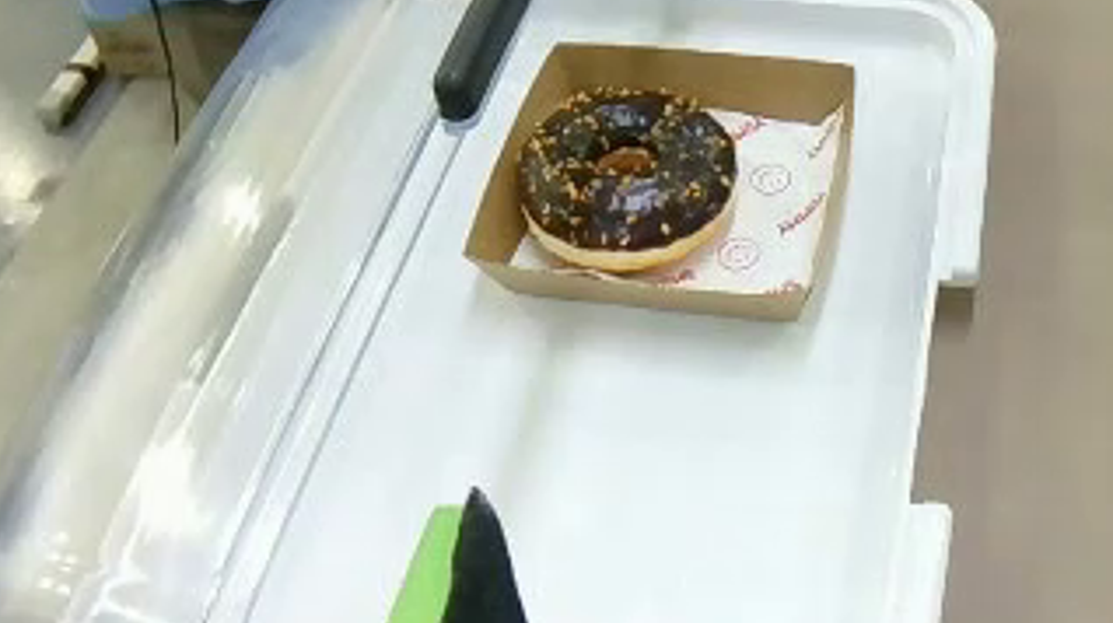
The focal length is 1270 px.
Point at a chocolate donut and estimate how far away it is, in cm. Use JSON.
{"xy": [628, 166], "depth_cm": 54.6}
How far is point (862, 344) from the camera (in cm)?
50.0
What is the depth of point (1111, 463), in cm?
47.7
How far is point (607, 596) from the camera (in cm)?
41.8
